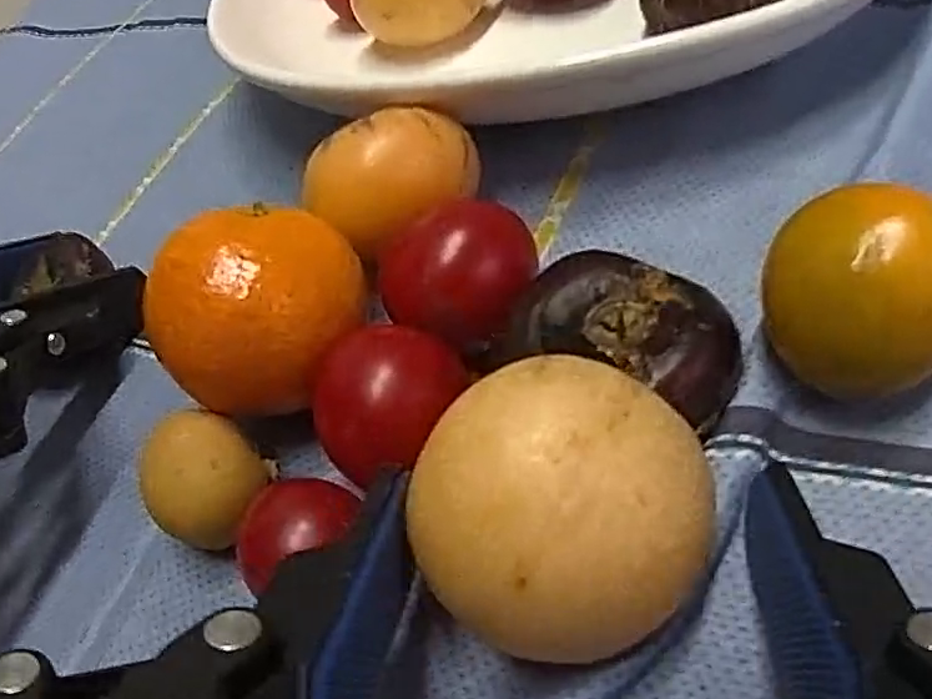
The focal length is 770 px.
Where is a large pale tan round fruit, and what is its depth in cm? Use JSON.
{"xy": [562, 506], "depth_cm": 9.4}
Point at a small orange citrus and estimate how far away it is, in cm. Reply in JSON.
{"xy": [256, 291], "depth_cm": 13.2}
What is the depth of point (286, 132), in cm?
23.5
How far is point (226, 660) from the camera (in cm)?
6.7
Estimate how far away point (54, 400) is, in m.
0.180
